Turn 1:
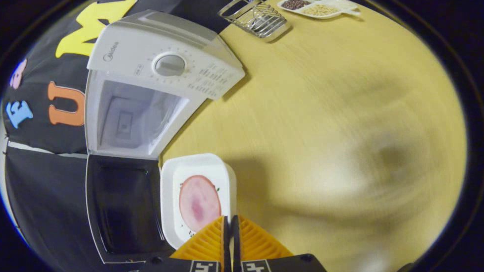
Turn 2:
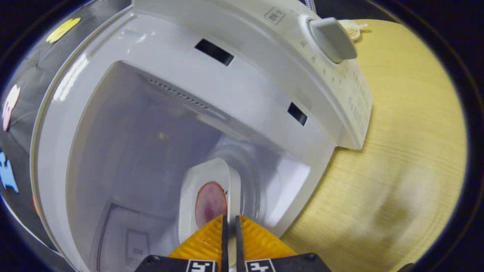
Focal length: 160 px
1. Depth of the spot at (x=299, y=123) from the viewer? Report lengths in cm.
12 cm
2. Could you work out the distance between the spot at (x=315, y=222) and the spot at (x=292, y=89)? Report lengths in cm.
15 cm
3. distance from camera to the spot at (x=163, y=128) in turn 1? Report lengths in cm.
36 cm
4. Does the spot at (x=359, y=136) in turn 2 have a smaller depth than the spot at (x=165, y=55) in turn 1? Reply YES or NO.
YES
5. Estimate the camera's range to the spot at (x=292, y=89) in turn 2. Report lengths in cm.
11 cm
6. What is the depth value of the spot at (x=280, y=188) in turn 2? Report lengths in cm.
15 cm
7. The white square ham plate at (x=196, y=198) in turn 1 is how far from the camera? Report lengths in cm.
18 cm
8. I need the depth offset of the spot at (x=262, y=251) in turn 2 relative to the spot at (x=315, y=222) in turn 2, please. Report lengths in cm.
-6 cm
